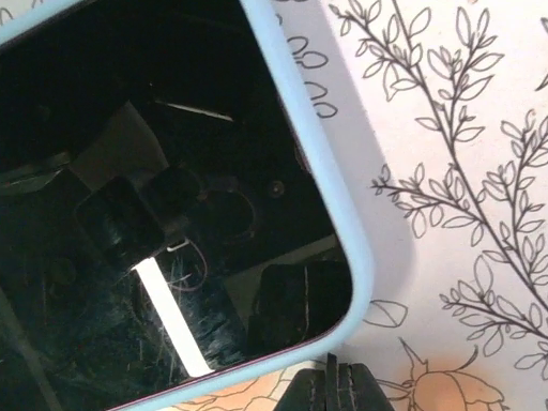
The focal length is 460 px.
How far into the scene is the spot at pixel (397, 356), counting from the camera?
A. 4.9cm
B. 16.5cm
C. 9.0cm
C.
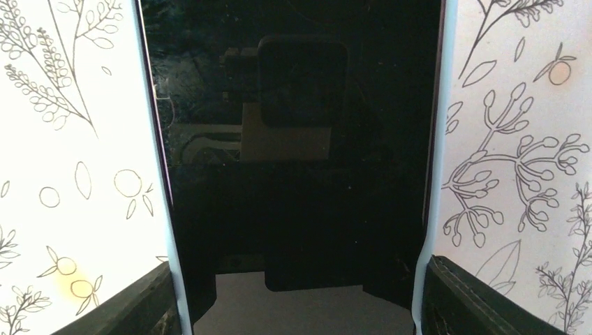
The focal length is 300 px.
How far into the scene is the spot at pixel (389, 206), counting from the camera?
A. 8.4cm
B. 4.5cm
A.
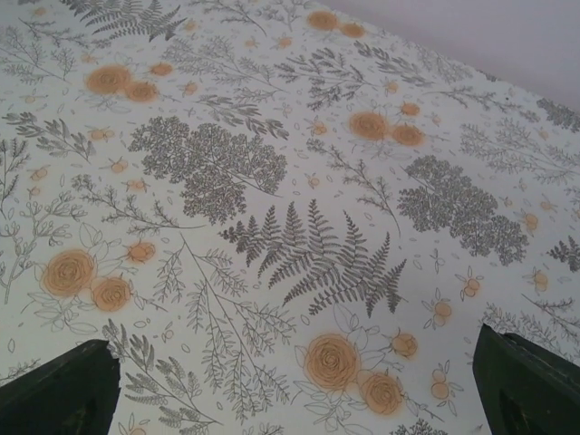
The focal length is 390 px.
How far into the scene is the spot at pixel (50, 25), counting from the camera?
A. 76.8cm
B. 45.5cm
B.
